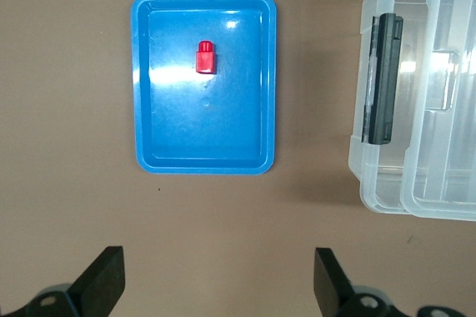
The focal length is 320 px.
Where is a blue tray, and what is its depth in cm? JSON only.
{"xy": [202, 123], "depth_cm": 63.7}
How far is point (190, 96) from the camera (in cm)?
63.0
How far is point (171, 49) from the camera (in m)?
0.618
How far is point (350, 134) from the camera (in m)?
0.628
